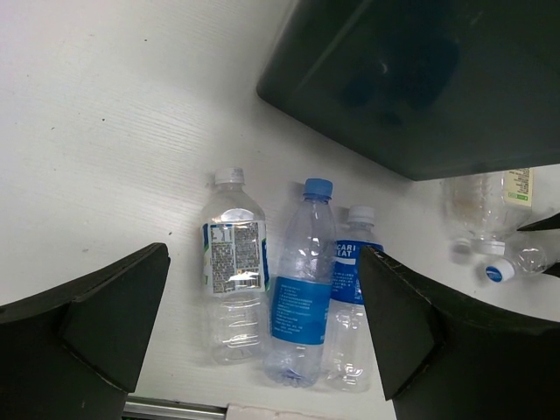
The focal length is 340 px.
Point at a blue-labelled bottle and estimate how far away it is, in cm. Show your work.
Location: (348, 360)
Edges: (345, 391), (364, 205)
Size in pixels = sqrt((364 - 345)**2 + (391 - 205)**2) = 187 px
Real size ~ 20.8 cm
Distance from the camera = focal length * real size / size in pixels = 340 * 20.8 / 187 = 37.8 cm
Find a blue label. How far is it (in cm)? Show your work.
Location: (300, 302)
Edges: (295, 342), (303, 281)
Size in pixels = sqrt((303 - 295)**2 + (342 - 281)**2) = 62 px
Real size ~ 6.2 cm
Distance from the camera = focal length * real size / size in pixels = 340 * 6.2 / 62 = 34.0 cm
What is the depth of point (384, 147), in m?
0.405
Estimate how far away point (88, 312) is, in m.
0.088
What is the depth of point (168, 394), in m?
0.367
